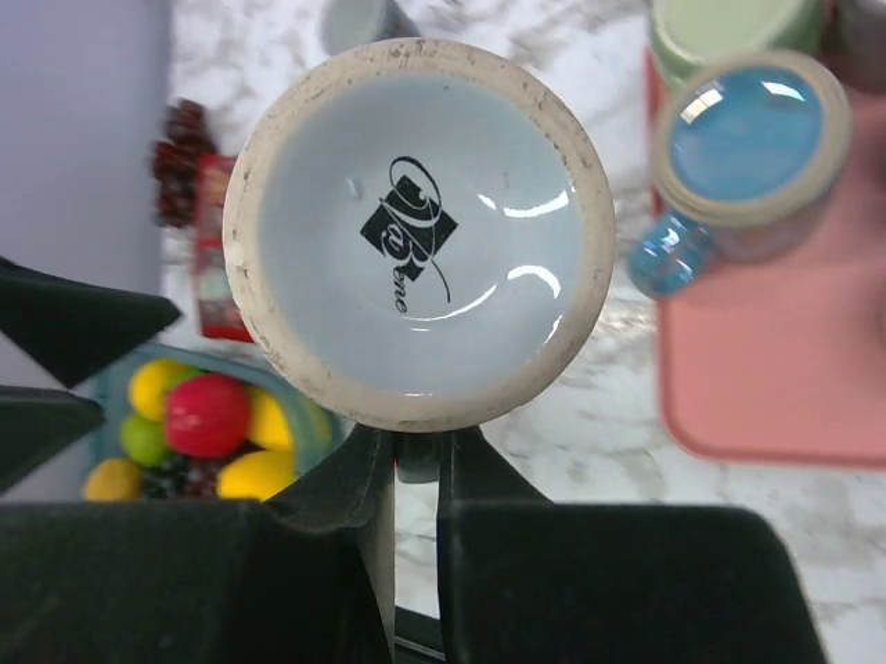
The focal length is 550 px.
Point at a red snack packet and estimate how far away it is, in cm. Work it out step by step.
Location: (216, 310)
Endpoints: (208, 154), (224, 338)
Size in pixels = √((224 - 208)² + (338 - 154)²) = 185 px
Physical size ≈ 21.3 cm
Distance from the camera = focal length × physical size / size in pixels = 550 × 21.3 / 185 = 63.3 cm
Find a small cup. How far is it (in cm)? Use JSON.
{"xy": [752, 139], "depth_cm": 25.0}
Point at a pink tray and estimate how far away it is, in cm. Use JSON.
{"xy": [773, 349], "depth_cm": 34.0}
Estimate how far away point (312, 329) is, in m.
0.092
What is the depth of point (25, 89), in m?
0.620
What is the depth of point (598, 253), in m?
0.092
